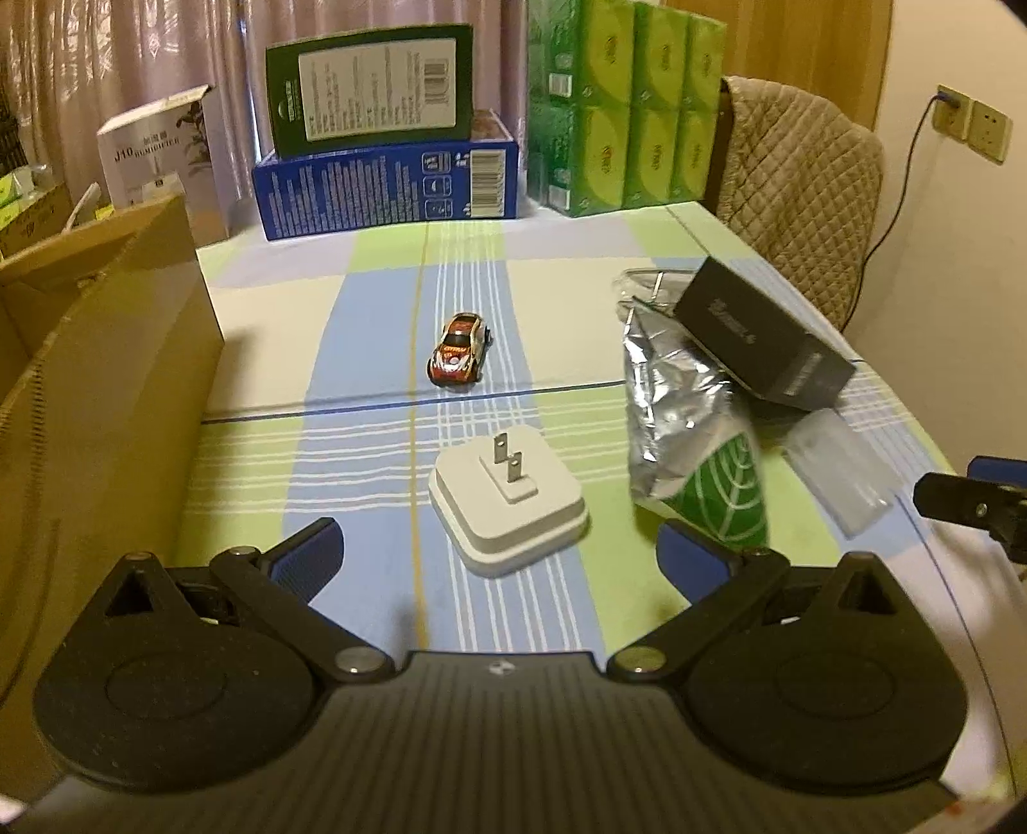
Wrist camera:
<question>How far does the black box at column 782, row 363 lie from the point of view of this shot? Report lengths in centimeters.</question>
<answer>20.9 cm</answer>
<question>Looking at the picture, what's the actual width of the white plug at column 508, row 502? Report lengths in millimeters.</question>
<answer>62 mm</answer>
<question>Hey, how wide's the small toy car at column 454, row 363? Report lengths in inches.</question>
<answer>1.2 in</answer>
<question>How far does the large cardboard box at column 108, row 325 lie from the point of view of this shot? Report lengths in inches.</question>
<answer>6.3 in</answer>
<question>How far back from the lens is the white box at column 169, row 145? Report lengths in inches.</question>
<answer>14.4 in</answer>
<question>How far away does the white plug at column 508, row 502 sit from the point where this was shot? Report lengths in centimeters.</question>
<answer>20.6 cm</answer>
